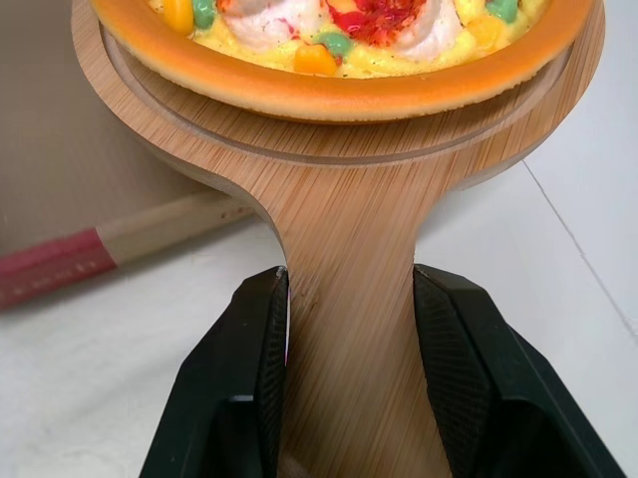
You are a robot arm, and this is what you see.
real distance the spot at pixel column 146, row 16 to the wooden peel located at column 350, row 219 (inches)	3.0
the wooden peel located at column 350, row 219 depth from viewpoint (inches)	4.0
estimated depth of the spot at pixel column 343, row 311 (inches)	3.6
